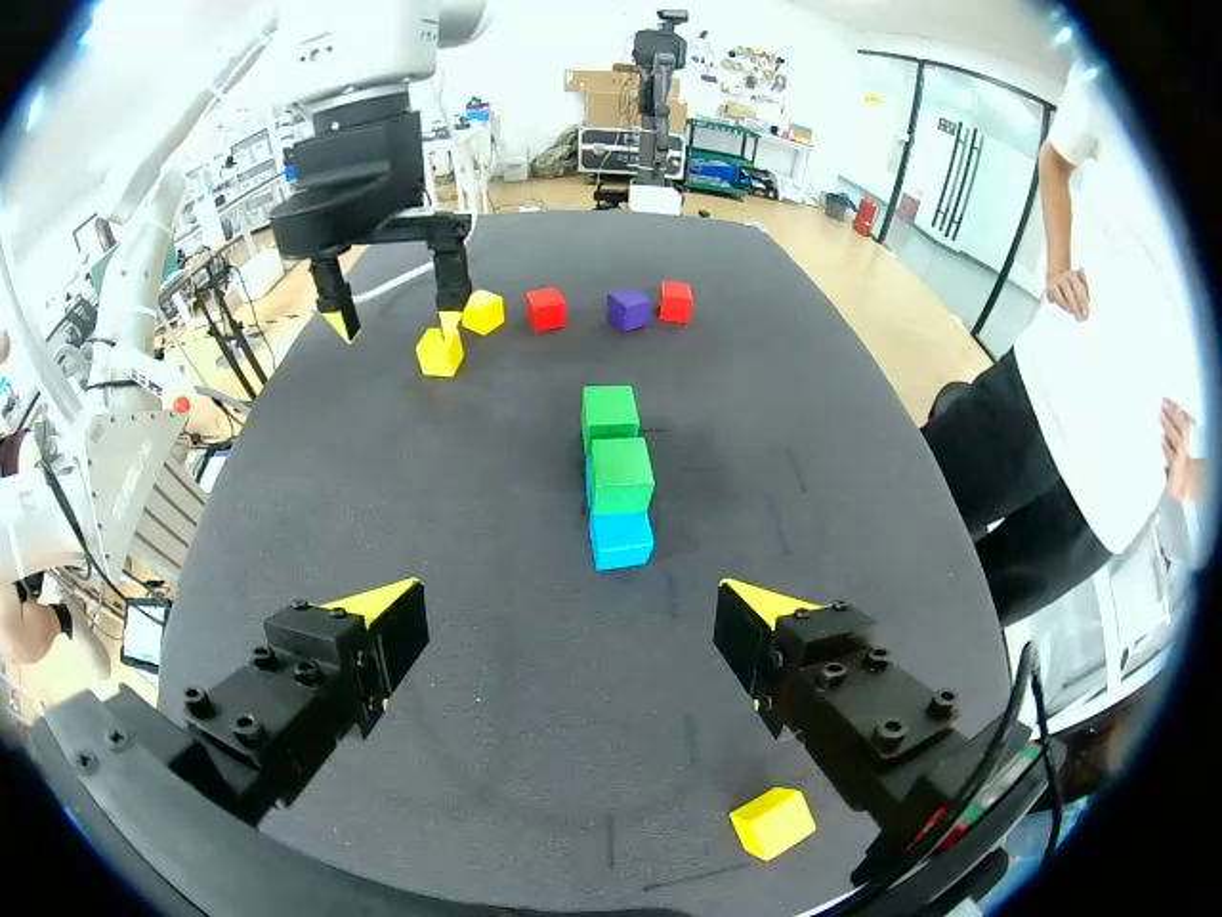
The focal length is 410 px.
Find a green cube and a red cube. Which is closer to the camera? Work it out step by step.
Green cube: at (621, 472), depth ≈ 20.3 cm
Red cube: at (545, 304), depth ≈ 35.7 cm
Depths: 20.3 < 35.7
Closer to the camera: green cube
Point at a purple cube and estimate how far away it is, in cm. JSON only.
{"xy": [631, 306], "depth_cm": 35.6}
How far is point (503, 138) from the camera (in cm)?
295.6
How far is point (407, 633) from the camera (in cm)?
9.2
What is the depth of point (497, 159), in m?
3.065
